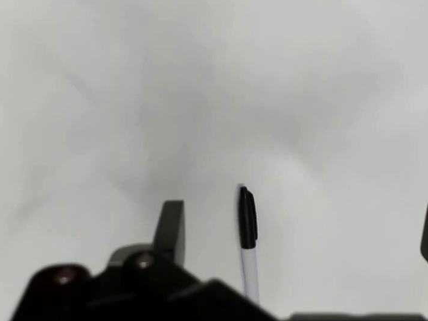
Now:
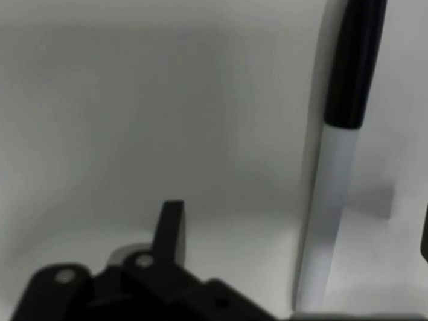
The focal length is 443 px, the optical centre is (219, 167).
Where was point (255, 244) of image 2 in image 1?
hidden
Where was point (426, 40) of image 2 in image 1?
[273, 206]
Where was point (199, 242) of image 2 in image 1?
hidden
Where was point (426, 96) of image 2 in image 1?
[281, 227]
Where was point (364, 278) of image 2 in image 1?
[279, 310]
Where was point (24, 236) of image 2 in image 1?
hidden
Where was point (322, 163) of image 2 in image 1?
[243, 259]
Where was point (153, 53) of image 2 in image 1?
hidden
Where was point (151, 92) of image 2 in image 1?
hidden
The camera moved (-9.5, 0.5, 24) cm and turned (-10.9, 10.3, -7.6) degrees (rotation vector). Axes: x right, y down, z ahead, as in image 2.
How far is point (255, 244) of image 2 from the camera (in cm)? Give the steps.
Match in image 1: hidden, so can't triangulate
Depth ≈ 17.8 cm
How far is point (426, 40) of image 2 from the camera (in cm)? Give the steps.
Match in image 1: (273, 206)
Lens distortion: small
Without the rotation = (273, 206) rotated by (10.9, -10.3, 7.6) degrees = (193, 123)
Shift in x = 193 - 426 = -233 px
Pixels from centre = 193 - 219 = -26 px
Depth = (focal length × move right - pixels from centre × move ahead) / shift = (443 × (-9.5) - (-26) × 24) / (-233) = (-4208.5 - (-624)) / (-233) = -3584.5 / (-233) = 15.4 cm
